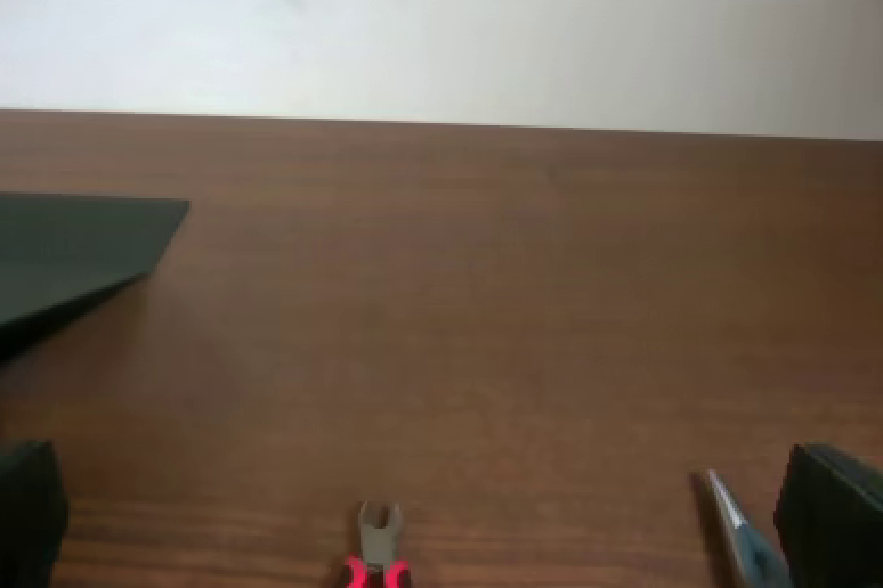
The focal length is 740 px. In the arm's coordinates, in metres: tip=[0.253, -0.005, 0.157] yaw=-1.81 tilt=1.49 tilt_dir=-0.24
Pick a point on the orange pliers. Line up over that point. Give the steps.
Orange pliers: at (373, 575)
Where the gripper would land: below the picture
Gap right in the picture ≈ -0.010 m
Gap up in the picture ≈ 0.095 m
Picture right, in the arm's axes = (cos(yaw), sin(yaw)) = (cos(-1.81), sin(-1.81)) = (-0.237, -0.972)
Picture up, in the arm's axes = (-sin(yaw), cos(yaw)) = (0.972, -0.237)
Move = gap right × picture right + gap up × picture up = -0.010 × (-0.237, -0.972) + 0.095 × (0.972, -0.237) = (0.095, -0.013) m
Target = tip + move = (0.253, -0.005) + (0.095, -0.013) = (0.348, -0.018) m
Length of the move = √(0.095² + (-0.013)²) = 0.096 m
Already lined up (within 0.02 m)? 0.096 ≥ 0.02, so no
